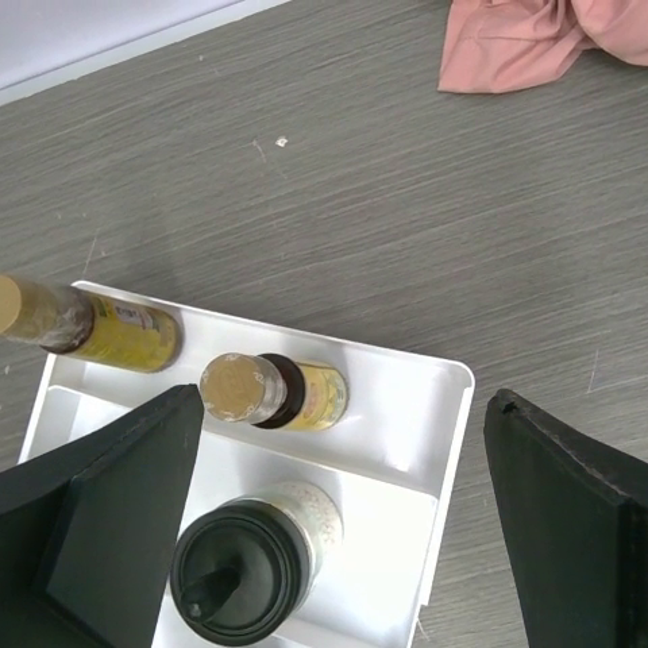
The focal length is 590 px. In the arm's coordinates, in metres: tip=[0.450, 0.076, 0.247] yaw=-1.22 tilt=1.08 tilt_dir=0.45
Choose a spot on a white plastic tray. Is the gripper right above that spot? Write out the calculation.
White plastic tray: pixel (382, 459)
Going straight down, the gripper lands at: (412, 429)
Offset right in the image ≈ -0.020 m
Offset up in the image ≈ -0.019 m
Image right, in the arm's axes = (cos(yaw), sin(yaw)) = (cos(-1.22), sin(-1.22)) = (0.344, -0.939)
Image up, in the arm's axes = (-sin(yaw), cos(yaw)) = (0.939, 0.344)
Move = offset right × image right + offset up × image up = -0.020 × (0.344, -0.939) + (-0.019) × (0.939, 0.344) = (-0.025, 0.012) m
Target = tip + move = (0.450, 0.076) + (-0.025, 0.012) = (0.425, 0.088) m
Distance to move = √((-0.025)² + 0.012²) = 0.028 m
Lined up (within 0.02 m)? 0.028 ≥ 0.02, so no
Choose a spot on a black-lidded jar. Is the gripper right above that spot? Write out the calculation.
Black-lidded jar: pixel (254, 547)
Going straight down, the gripper lands at: (412, 429)
Offset right in the image ≈ -0.063 m
Offset up in the image ≈ -0.057 m
Image right, in the arm's axes = (cos(yaw), sin(yaw)) = (cos(-1.22), sin(-1.22)) = (0.344, -0.939)
Image up, in the arm's axes = (-sin(yaw), cos(yaw)) = (0.939, 0.344)
Move = offset right × image right + offset up × image up = -0.063 × (0.344, -0.939) + (-0.057) × (0.939, 0.344) = (-0.075, 0.040) m
Target = tip + move = (0.450, 0.076) + (-0.075, 0.040) = (0.375, 0.116) m
Distance to move = √((-0.075)² + 0.040²) = 0.085 m
Lined up (within 0.02 m)? 0.085 ≥ 0.02, so no
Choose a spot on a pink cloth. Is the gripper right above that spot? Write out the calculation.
Pink cloth: pixel (517, 41)
Going straight down, the gripper lands at: (412, 429)
Offset right in the image ≈ 0.076 m
Offset up in the image ≈ 0.242 m
Image right, in the arm's axes = (cos(yaw), sin(yaw)) = (cos(-1.22), sin(-1.22)) = (0.344, -0.939)
Image up, in the arm's axes = (-sin(yaw), cos(yaw)) = (0.939, 0.344)
Move = offset right × image right + offset up × image up = 0.076 × (0.344, -0.939) + 0.242 × (0.939, 0.344) = (0.253, 0.012) m
Target = tip + move = (0.450, 0.076) + (0.253, 0.012) = (0.703, 0.088) m
Distance to move = √(0.253² + 0.012²) = 0.253 m
Lined up (within 0.02 m)? 0.253 ≥ 0.02, so no
